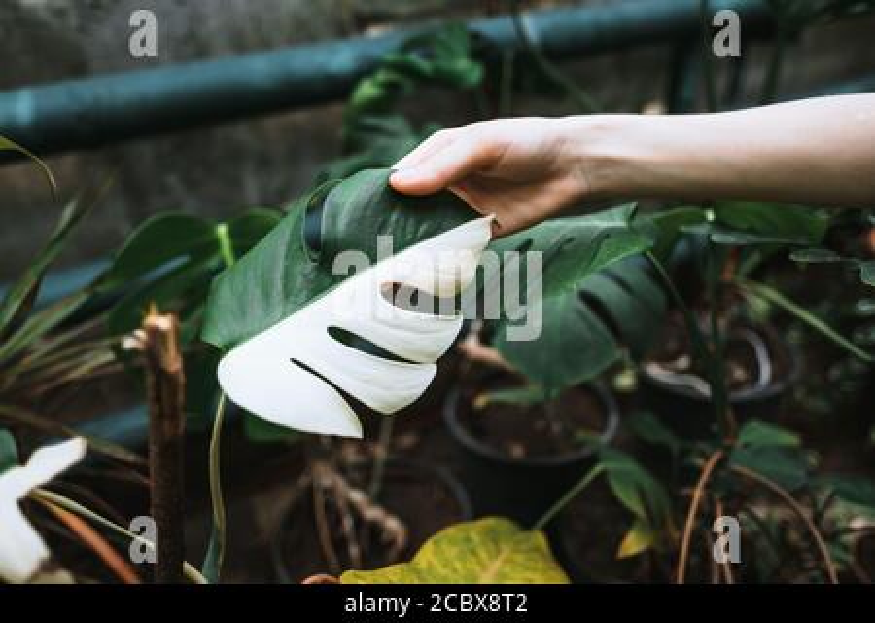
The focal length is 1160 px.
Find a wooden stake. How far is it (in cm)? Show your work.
Pixel: (166, 440)
Edges: (156, 310), (172, 583)
Apparent span = √((172 - 156)² + (583 - 310)²) = 273 px
Real span ≈ 19.6 cm
Depth = focal length × real span / apparent span = 1160 × 19.6 / 273 = 83.3 cm
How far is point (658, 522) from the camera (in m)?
1.301
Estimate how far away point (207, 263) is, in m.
1.312
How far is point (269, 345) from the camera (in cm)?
89.2
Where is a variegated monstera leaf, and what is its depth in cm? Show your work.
Pixel: (333, 306)
Edges: (232, 400), (461, 203)
Apparent span = √((461 - 232)² + (400 - 203)²) = 302 px
Real span ≈ 23.2 cm
Depth = focal length × real span / apparent span = 1160 × 23.2 / 302 = 89.1 cm
